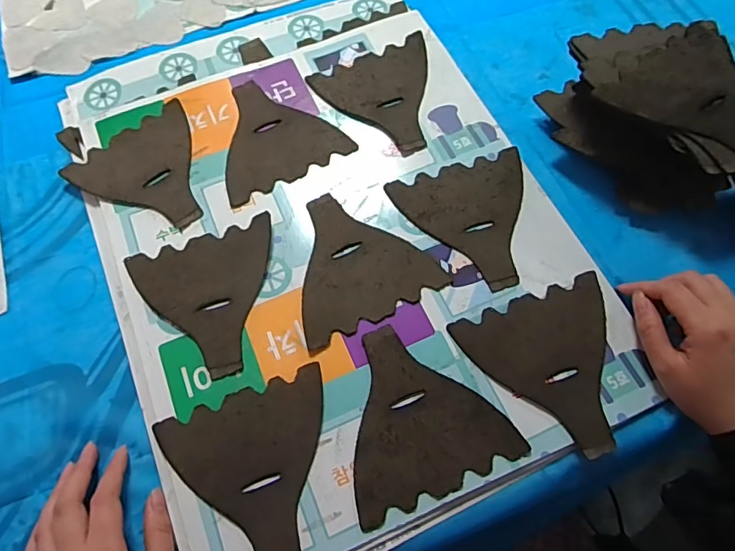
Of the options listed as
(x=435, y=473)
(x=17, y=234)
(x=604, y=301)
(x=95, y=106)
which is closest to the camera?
(x=435, y=473)

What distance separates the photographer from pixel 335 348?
407mm

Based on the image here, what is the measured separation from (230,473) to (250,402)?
2.10 inches

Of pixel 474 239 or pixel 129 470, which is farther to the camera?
pixel 474 239

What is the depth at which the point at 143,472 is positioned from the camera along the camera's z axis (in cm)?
38.1

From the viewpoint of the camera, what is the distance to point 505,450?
1.224 feet

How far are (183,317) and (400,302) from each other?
0.185 metres

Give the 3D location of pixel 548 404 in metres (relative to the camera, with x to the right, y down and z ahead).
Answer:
(0.140, 0.100, 0.386)

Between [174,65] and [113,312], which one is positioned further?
[174,65]

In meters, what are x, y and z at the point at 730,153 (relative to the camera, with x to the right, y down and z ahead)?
(0.294, -0.099, 0.404)

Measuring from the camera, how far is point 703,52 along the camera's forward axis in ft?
1.426

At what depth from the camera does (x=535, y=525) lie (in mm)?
517

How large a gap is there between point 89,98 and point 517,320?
48.8 centimetres

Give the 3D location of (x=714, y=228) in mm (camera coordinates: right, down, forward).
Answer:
(320, -43, 460)

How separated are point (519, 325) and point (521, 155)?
178 millimetres

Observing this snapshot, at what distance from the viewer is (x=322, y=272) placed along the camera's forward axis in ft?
1.430

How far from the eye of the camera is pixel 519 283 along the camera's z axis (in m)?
0.432

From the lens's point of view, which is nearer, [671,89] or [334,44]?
[671,89]

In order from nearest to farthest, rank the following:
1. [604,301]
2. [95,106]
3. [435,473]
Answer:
[435,473]
[604,301]
[95,106]

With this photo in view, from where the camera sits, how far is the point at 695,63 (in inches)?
16.88

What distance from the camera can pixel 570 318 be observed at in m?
0.416

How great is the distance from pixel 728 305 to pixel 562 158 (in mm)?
192

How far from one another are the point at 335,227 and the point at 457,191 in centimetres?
11.9
